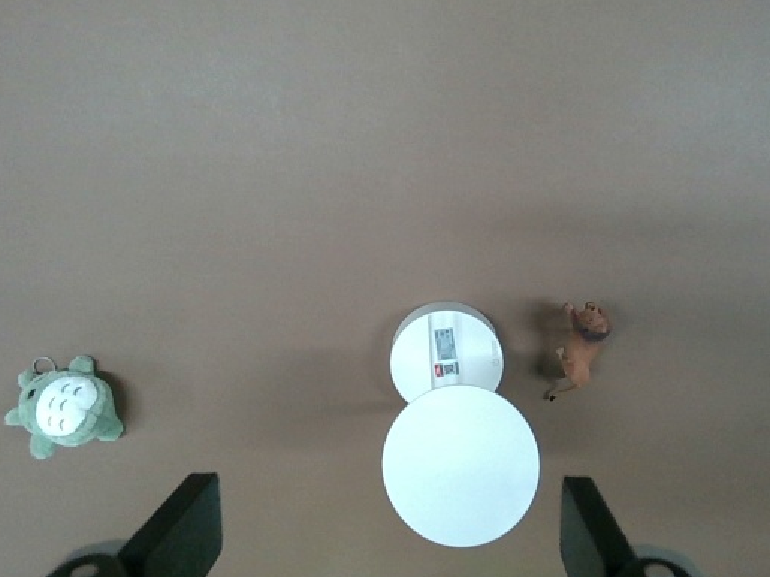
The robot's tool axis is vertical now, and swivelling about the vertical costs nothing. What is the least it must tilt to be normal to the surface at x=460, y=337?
15 deg.
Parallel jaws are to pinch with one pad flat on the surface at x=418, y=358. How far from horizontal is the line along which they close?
81 deg.
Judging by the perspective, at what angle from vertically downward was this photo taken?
14 deg.
